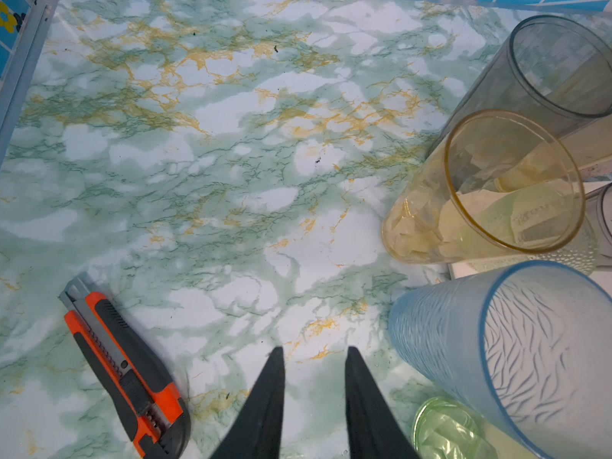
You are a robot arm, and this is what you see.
1. How far off is the spot at (187, 29) from the spot at (515, 215) in millimetres?
403
2. what is distance of the spot at (165, 412) to the camera
[millimetres]
209
3. The spot at (261, 396) or the spot at (467, 44), farther from camera?
spot at (467, 44)
